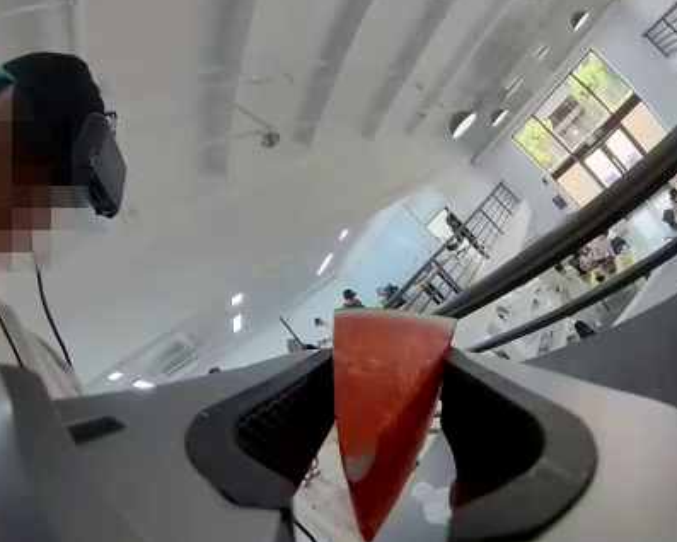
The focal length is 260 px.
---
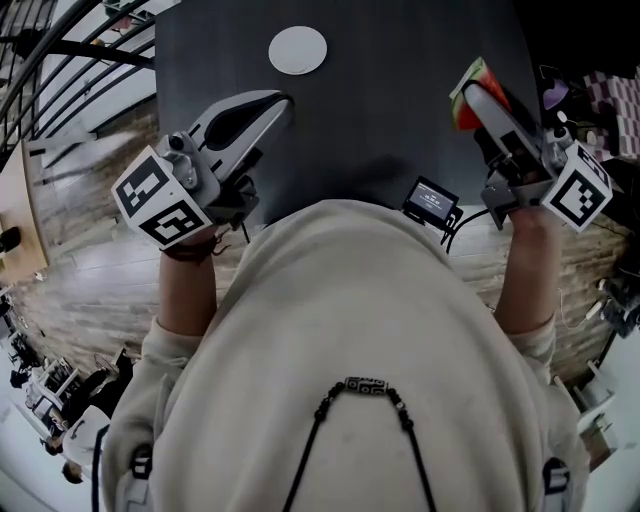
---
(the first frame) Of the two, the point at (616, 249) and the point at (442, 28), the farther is the point at (616, 249).
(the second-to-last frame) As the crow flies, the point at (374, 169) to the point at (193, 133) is 2.62 meters.
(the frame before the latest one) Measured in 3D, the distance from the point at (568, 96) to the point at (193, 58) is 6.99 meters.
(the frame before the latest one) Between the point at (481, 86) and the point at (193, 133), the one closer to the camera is the point at (193, 133).
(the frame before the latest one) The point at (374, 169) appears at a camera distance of 3.84 meters.
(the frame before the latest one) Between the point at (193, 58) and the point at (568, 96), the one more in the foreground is the point at (193, 58).
